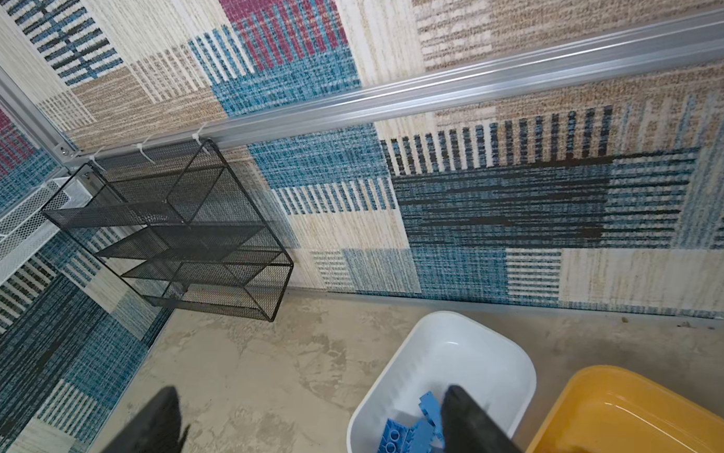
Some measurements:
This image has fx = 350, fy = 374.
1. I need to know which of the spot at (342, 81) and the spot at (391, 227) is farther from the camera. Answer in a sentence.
My answer is the spot at (391, 227).
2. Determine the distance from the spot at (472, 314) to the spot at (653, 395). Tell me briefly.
Somewhere around 0.235 m.
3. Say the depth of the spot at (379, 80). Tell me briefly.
0.418 m from the camera.
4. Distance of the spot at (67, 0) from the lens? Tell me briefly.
Maybe 0.406 m.
